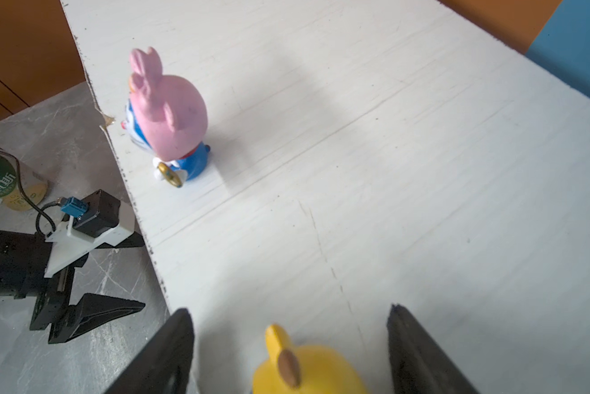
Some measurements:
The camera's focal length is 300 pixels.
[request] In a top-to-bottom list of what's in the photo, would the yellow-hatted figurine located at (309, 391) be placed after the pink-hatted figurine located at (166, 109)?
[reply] yes
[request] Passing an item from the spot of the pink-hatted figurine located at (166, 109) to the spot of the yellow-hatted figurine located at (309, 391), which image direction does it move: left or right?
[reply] right
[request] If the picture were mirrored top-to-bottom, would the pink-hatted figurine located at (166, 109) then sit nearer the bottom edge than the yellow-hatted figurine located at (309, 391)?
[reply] yes
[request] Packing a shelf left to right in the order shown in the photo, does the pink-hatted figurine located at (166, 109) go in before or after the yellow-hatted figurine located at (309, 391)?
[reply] before
